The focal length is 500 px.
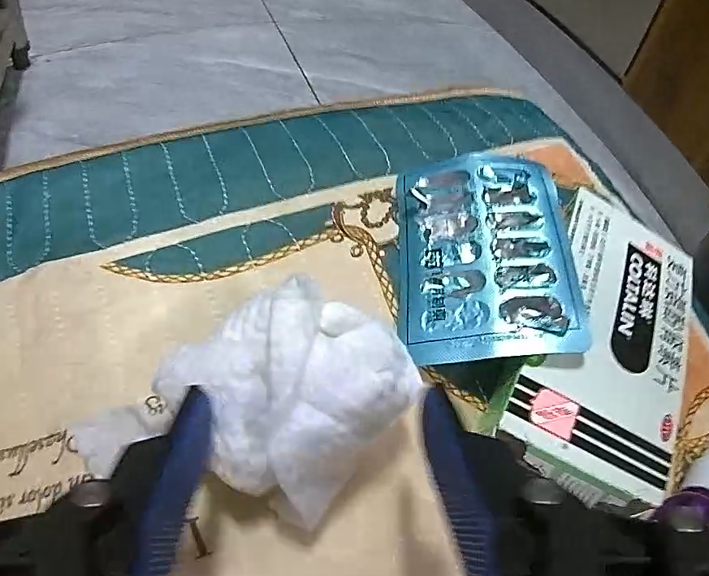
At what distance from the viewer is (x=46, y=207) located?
0.17 metres

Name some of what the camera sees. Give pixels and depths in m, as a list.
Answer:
- white crumpled tissue (302, 359): 0.120 m

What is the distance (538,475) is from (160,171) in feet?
0.59

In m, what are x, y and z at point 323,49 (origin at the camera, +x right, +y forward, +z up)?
(-0.042, 0.705, 0.365)

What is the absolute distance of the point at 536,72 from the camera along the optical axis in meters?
0.80

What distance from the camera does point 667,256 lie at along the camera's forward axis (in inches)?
7.77

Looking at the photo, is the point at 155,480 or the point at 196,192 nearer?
the point at 155,480

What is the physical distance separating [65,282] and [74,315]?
0.59 inches

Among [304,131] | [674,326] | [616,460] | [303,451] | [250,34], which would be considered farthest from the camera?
[250,34]

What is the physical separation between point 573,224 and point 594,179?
0.217 feet

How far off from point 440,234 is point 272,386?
101 mm

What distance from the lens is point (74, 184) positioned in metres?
0.18

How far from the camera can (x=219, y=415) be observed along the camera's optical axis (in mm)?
117

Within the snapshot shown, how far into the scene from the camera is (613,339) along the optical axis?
16.7cm

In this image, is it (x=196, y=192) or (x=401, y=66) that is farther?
(x=401, y=66)

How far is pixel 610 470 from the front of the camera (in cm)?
14.0

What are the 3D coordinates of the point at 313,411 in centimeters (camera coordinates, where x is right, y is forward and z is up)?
(-1.0, 11.8, -3.0)

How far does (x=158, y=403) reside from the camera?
14.5 cm
